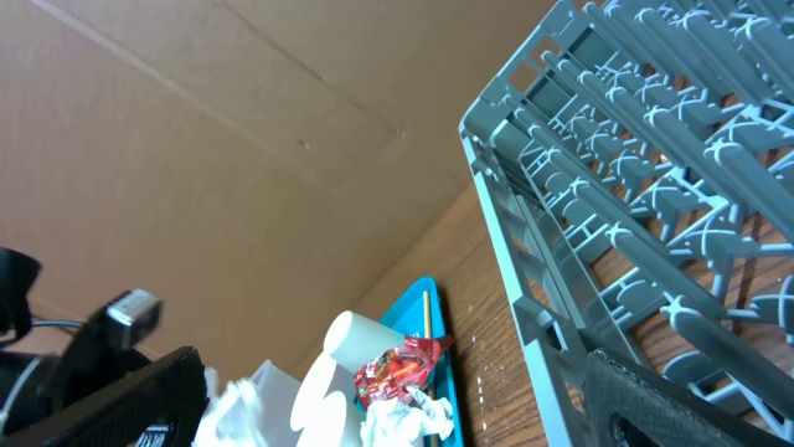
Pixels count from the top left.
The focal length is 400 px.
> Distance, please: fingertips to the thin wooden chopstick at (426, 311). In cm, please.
38.6 centimeters
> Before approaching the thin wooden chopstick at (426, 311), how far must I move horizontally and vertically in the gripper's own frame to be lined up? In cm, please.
3.6 centimeters to the right, 22.0 centimeters down
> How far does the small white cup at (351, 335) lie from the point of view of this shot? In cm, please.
46.1 centimeters
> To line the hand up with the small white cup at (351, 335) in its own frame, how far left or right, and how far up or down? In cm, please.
5.0 centimeters to the left, 23.9 centimeters down
